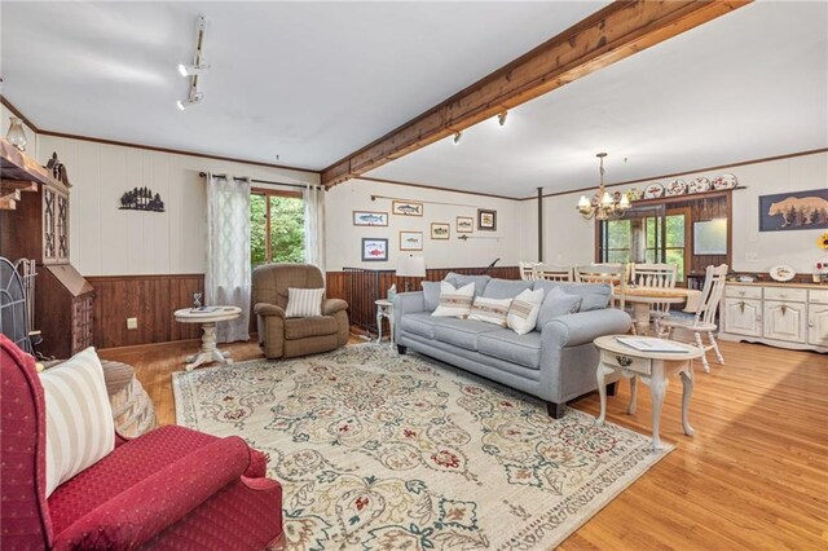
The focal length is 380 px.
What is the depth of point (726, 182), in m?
5.410
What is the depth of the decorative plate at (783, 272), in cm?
484.8
